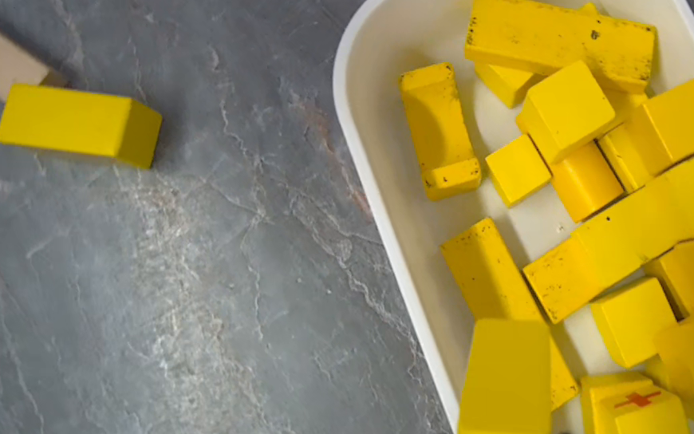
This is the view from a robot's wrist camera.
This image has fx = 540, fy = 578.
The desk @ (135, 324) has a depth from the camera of 310 mm.
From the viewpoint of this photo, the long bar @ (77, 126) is 298 mm away.
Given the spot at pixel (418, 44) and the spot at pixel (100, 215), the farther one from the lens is the spot at pixel (100, 215).
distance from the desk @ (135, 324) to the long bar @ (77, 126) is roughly 94 mm
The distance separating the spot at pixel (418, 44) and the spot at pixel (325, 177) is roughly 82 mm.
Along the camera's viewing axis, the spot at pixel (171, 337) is 305 mm out.
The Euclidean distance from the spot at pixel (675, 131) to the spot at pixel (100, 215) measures 288 mm.
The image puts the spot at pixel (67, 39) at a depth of 339 mm.
